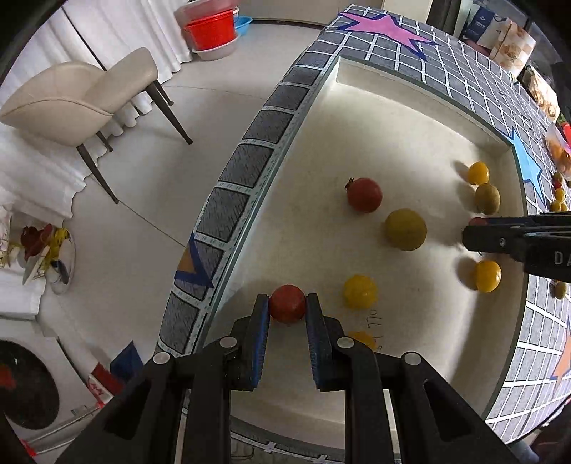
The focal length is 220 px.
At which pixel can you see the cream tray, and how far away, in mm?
(392, 107), 160 mm

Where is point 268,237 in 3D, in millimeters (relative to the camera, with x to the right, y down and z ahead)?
(-12, -3, 135)

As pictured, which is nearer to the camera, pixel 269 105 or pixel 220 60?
pixel 269 105

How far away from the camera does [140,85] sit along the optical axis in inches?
16.92

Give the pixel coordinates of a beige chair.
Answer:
[82,96]

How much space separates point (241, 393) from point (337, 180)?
0.504 feet

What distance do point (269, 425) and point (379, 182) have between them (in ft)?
0.55

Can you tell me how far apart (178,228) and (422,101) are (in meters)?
0.78

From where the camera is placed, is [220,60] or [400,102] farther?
[220,60]

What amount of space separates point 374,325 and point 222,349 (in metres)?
0.09

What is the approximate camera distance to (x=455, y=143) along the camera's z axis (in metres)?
0.15

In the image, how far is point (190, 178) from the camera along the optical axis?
2.512 ft

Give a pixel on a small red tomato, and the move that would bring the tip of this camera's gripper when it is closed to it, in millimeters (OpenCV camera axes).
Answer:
[287, 303], offset (0, -4, -21)

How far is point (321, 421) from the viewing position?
0.348 ft

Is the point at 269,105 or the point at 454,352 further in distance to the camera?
the point at 269,105

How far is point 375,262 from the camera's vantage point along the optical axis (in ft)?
0.42

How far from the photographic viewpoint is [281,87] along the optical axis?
173 mm

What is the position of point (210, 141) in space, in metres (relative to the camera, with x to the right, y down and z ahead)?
(-0.321, -0.421, 0.802)

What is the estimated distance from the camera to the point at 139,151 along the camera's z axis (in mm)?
833

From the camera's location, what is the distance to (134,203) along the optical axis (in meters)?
0.77
